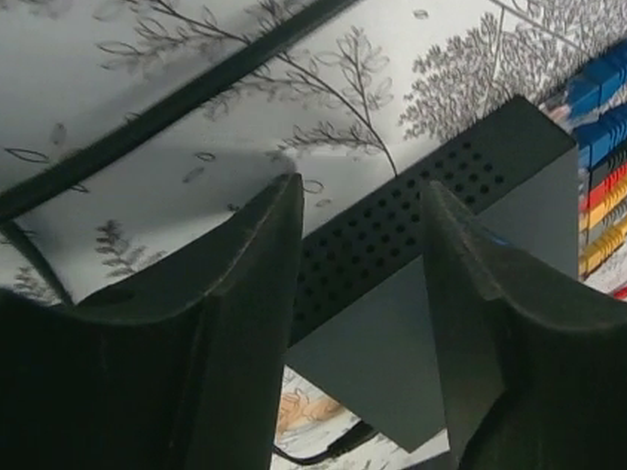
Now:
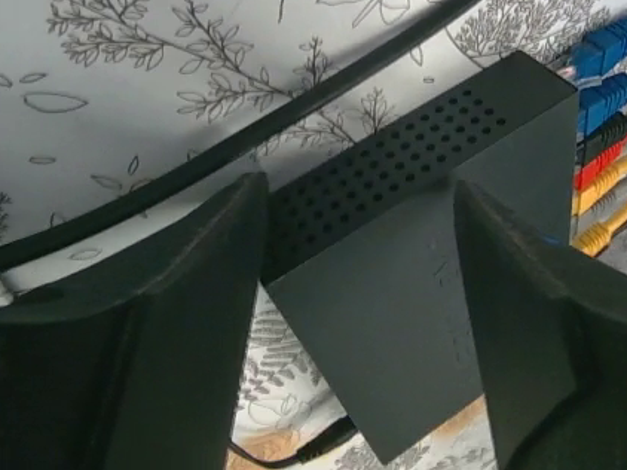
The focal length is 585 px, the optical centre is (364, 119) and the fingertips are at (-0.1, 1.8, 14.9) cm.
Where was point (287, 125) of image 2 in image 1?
[244, 76]
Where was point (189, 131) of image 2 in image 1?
[121, 90]
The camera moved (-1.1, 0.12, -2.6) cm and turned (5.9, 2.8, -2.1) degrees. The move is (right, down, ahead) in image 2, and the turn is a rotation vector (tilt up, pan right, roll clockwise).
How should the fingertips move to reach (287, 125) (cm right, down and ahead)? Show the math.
Same point in image 1: (244, 76)
Lens distortion: small
Without the rotation = (244, 76) rotated by (-5.9, -2.8, 2.1) degrees = (215, 131)
Shift in x = 215 - 287 = -72 px
Pixels from centre = 215 - 364 = -149 px
Depth = (focal length * move right - pixels from centre * move ahead) / shift = (585 * (-1.1) - (-149) * (-2.6)) / (-72) = (-643.5 - 387.4) / (-72) = -1030.9 / (-72) = 14.3 cm
Right of the camera = (x - centre x) * depth / focal length = (287 - 364) * 14.3 / 585 = -1.9 cm
Down from the camera = (y - centre y) * depth / focal length = (125 - 119) * 14.3 / 585 = 0.1 cm
From the fingertips = (right, down, depth) - fingertips = (-1.9, 0.1, 14.3) - (-0.1, 1.8, 14.9) = (-1.8, -1.7, -0.6) cm
Between the fingers? maybe
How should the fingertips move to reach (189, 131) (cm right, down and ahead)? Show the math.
Same point in image 1: (121, 90)
Lens distortion: small
Without the rotation = (121, 90) rotated by (-5.9, -2.8, 2.1) degrees = (87, 141)
Shift in x = 87 - 189 = -102 px
Pixels from centre = 87 - 364 = -277 px
Depth = (focal length * move right - pixels from centre * move ahead) / shift = (585 * (-1.1) - (-277) * (-2.6)) / (-102) = (-643.5 - 720.2) / (-102) = -1363.7 / (-102) = 13.4 cm
Right of the camera = (x - centre x) * depth / focal length = (189 - 364) * 13.4 / 585 = -4.0 cm
Down from the camera = (y - centre y) * depth / focal length = (131 - 119) * 13.4 / 585 = 0.3 cm
From the fingertips = (right, down, depth) - fingertips = (-4.0, 0.3, 13.4) - (-0.1, 1.8, 14.9) = (-3.9, -1.5, -1.5) cm
Between the fingers? no
